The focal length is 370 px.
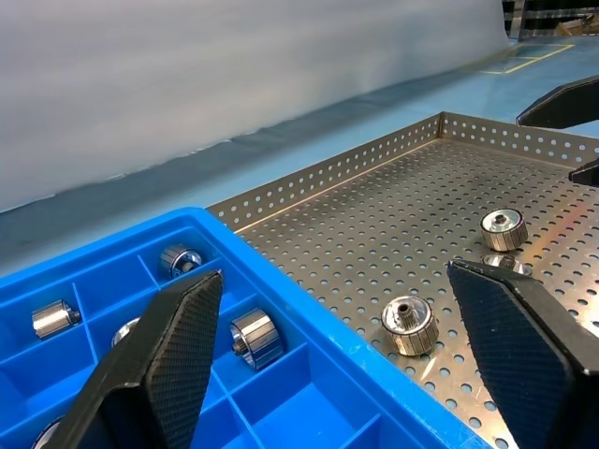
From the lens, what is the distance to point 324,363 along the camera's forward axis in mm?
204

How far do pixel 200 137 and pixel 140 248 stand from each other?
0.363 meters

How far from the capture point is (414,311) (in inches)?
9.80

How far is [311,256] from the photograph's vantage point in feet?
1.158

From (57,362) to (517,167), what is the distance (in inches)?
20.22

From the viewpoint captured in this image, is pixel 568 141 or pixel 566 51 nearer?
pixel 568 141

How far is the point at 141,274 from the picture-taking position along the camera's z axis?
12.49 inches

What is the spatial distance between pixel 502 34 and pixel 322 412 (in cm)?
127.0

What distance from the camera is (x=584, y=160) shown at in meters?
0.430

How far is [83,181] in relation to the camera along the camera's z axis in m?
0.554

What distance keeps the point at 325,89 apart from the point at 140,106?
367 mm

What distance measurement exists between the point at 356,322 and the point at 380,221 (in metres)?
0.145

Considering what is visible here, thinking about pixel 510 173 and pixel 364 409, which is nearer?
pixel 364 409

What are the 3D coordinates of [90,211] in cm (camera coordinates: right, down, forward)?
(-27.9, -2.5, 48.6)

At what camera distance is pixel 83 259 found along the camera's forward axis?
0.294 metres

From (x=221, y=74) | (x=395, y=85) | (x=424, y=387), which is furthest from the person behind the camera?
(x=395, y=85)

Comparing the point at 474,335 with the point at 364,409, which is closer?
the point at 474,335

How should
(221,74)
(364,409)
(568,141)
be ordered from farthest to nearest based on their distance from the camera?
(221,74)
(568,141)
(364,409)

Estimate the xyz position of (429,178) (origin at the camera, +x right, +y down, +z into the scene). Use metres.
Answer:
(0.162, -0.065, 0.460)

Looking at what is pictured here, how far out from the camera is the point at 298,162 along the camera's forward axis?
0.542m

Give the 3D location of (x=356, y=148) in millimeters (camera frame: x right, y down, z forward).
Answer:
(72, -105, 470)

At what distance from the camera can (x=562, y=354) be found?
0.062 metres

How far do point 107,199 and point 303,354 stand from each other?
41.4 centimetres
